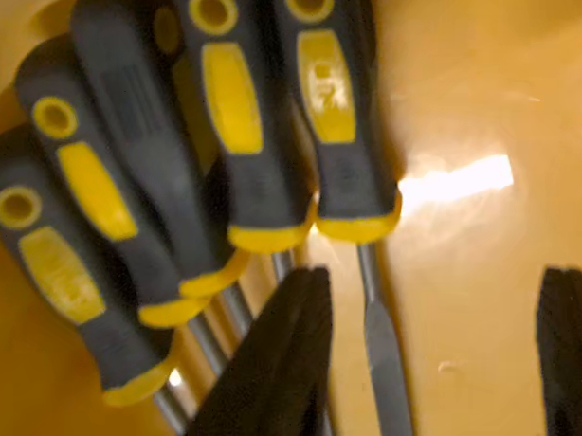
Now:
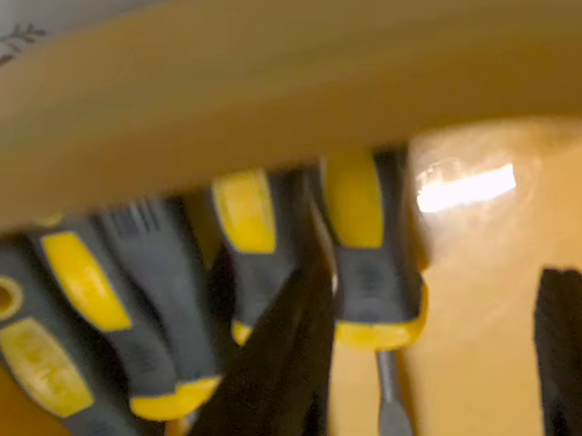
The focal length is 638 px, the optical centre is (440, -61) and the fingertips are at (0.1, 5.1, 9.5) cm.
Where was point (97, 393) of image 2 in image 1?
[108, 301]
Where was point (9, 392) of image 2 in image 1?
[29, 298]
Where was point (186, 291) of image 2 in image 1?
[185, 192]
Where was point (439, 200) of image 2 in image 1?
[410, 112]
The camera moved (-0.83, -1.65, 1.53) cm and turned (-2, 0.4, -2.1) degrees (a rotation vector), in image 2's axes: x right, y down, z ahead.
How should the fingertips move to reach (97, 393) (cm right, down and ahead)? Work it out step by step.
Match in image 1: (108, 301)
Lens distortion: small
With the camera's turn undone = (108, 301) rotated by (2, -0.4, 2.1) degrees = (96, 261)
Parallax in y = 261 − 393 = -132 px
Pixels from centre = 261 − (-61) = 322 px
Depth = (focal length × move down − pixels from centre × move ahead) ÷ parallax = (638 × (-1.65) − 322 × 1.53) ÷ (-132) = (-1052.7 − 492.66) ÷ (-132) = -1545.36 ÷ (-132) = 11.7 cm
Right of the camera ≈ -6.3 cm
Down from the camera ≈ 7.8 cm
Offset = (right, down, depth) − fingertips = (-6.3, 7.8, 11.7) − (0.1, 5.1, 9.5) = (-6.4, 2.7, 2.2) cm
Between the fingers? no
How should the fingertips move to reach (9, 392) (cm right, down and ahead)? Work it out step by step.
Match in image 1: (29, 298)
Lens distortion: small
With the camera's turn undone = (29, 298) rotated by (2, -0.4, 2.1) degrees = (18, 256)
Parallax in y = 256 − 392 = -136 px
Pixels from centre = 256 − (-61) = 317 px
Depth = (focal length × move down − pixels from centre × move ahead) ÷ parallax = (638 × (-1.65) − 317 × 1.53) ÷ (-136) = (-1052.7 − 485.01) ÷ (-136) = -1537.71 ÷ (-136) = 11.3 cm
Right of the camera ≈ -7.7 cm
Down from the camera ≈ 7.5 cm
Offset = (right, down, depth) − fingertips = (-7.7, 7.5, 11.3) − (0.1, 5.1, 9.5) = (-7.8, 2.4, 1.8) cm
Between the fingers? no
